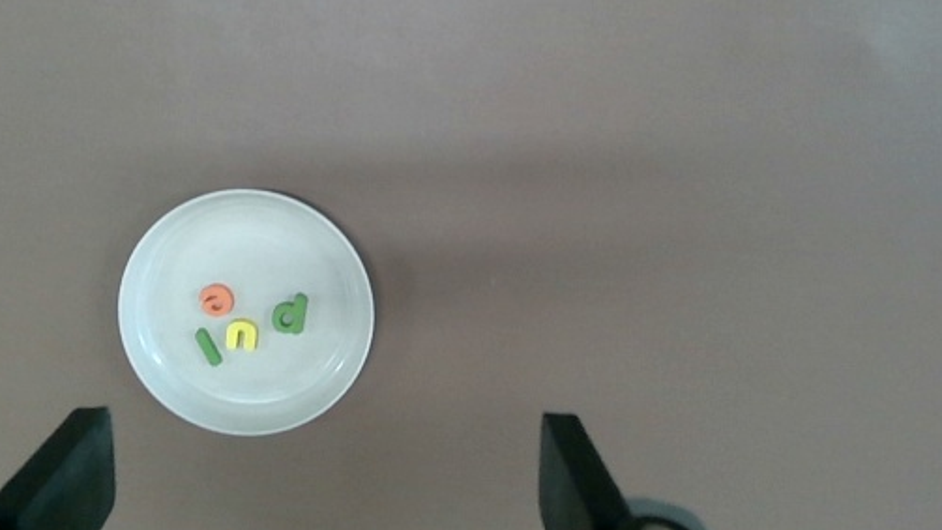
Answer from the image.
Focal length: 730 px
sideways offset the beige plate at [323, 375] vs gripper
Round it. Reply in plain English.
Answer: Roughly 3 cm to the left for the beige plate at [323, 375].
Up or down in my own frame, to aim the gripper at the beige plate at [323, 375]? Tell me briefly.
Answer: Move the gripper down.
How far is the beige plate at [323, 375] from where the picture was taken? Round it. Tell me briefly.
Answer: The camera is 58 cm from the beige plate at [323, 375].
